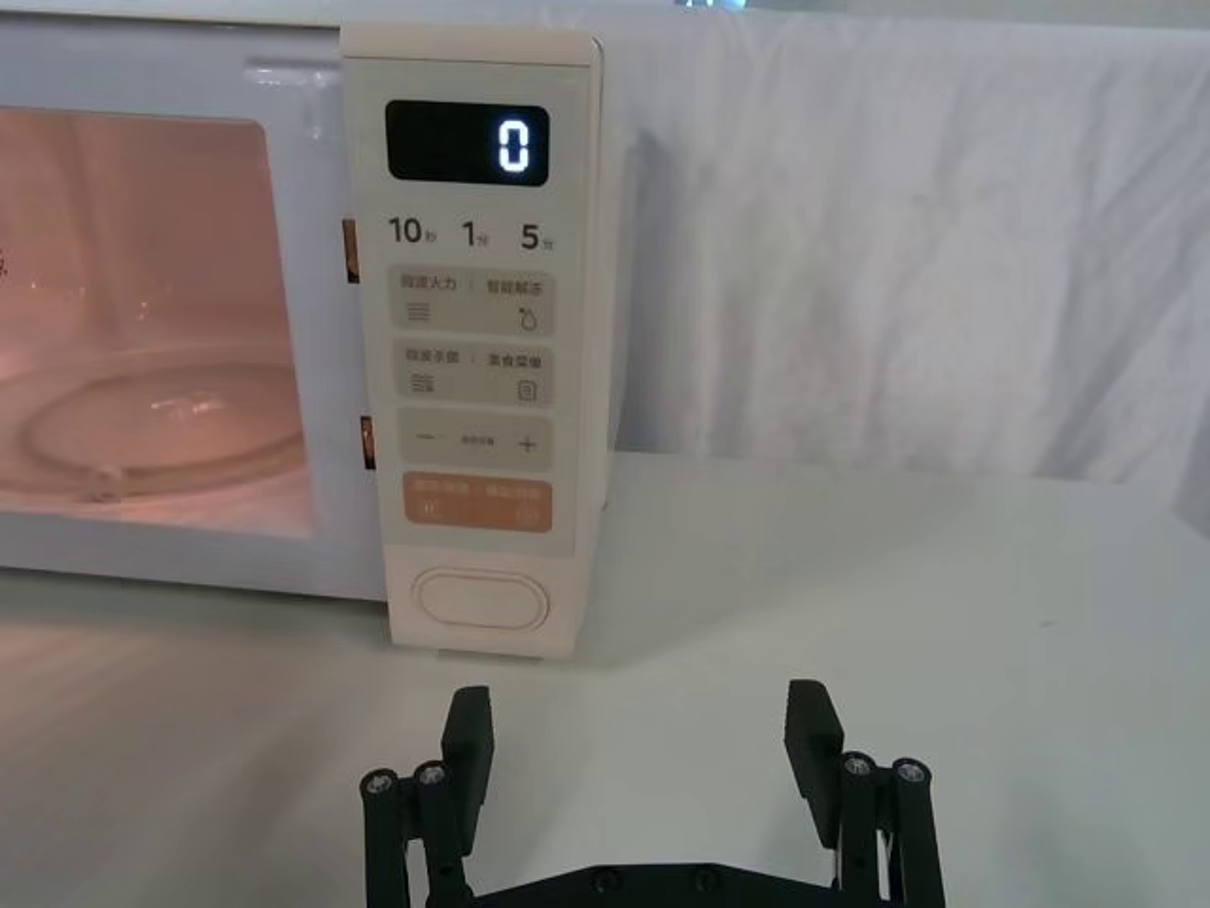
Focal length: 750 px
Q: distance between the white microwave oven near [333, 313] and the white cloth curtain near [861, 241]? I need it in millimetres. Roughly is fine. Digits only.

431

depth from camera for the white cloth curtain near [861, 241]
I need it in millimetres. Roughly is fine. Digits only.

560

